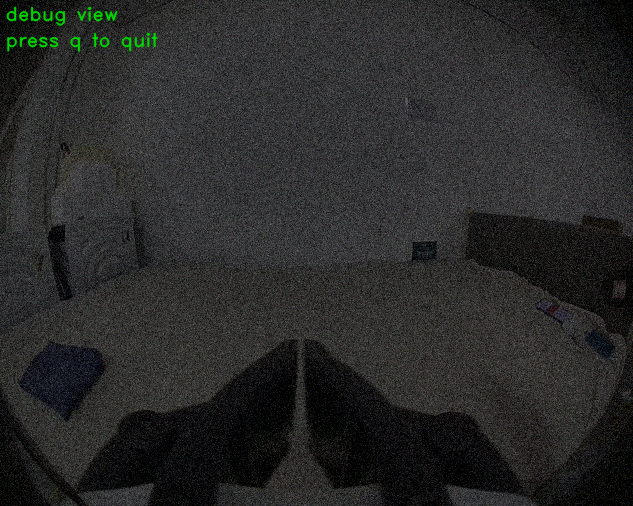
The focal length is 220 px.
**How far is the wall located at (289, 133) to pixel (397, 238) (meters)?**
0.887

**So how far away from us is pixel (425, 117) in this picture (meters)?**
1.091

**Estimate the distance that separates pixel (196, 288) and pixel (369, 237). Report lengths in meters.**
0.953

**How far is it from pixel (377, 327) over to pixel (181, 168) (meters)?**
1.401

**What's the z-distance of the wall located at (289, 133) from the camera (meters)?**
1.115

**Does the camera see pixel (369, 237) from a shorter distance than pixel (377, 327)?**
nope

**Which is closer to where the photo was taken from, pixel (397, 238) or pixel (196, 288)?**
pixel (196, 288)

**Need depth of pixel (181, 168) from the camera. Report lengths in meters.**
1.135

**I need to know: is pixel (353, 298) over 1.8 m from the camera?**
nope

